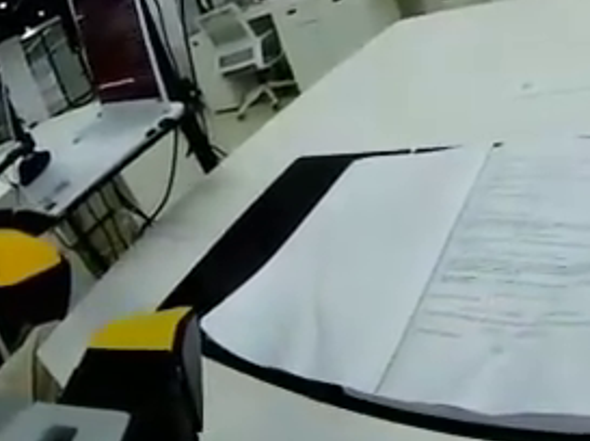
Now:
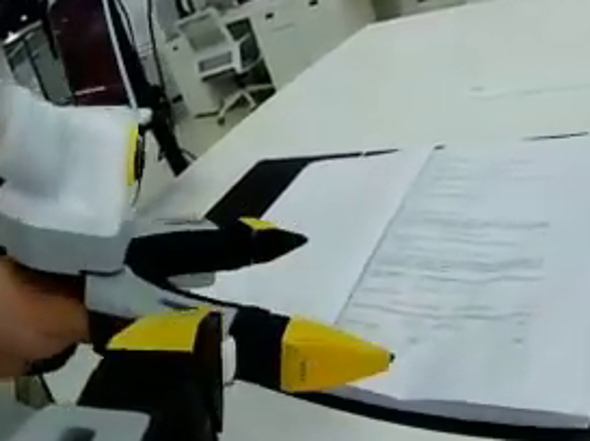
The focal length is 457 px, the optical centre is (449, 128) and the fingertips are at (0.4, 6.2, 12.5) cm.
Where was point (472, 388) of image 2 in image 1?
[570, 399]
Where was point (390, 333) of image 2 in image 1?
[470, 343]
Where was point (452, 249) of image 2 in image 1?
[525, 252]
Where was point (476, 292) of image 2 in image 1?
[558, 297]
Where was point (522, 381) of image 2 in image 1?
out of view
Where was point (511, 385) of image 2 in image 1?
out of view
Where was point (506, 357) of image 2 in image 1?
out of view
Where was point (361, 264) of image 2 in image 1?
[429, 269]
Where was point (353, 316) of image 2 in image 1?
[426, 325]
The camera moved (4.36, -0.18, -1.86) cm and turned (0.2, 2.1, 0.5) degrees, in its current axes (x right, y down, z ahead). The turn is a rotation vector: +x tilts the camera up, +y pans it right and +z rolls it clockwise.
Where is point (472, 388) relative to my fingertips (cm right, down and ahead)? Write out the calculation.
Match in image 1: (570, 399)
Lens distortion: too large to triangulate
Depth ≈ 22.7 cm
Right of the camera ≈ 1.3 cm
Down from the camera ≈ 14.6 cm
From the fingertips = (right, down, depth) − fingertips = (1.3, 14.6, 22.7) − (0.4, 6.2, 12.5) = (0.9, 8.4, 10.2) cm
Would the fingertips close on that exact spot? no
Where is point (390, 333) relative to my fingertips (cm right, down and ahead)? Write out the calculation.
Match in image 1: (470, 343)
Lens distortion: too large to triangulate
Depth ≈ 28.2 cm
Right of the camera ≈ -4.0 cm
Down from the camera ≈ 13.8 cm
From the fingertips = (right, down, depth) − fingertips = (-4.0, 13.8, 28.2) − (0.4, 6.2, 12.5) = (-4.4, 7.6, 15.7) cm
Would the fingertips close on that exact spot? no
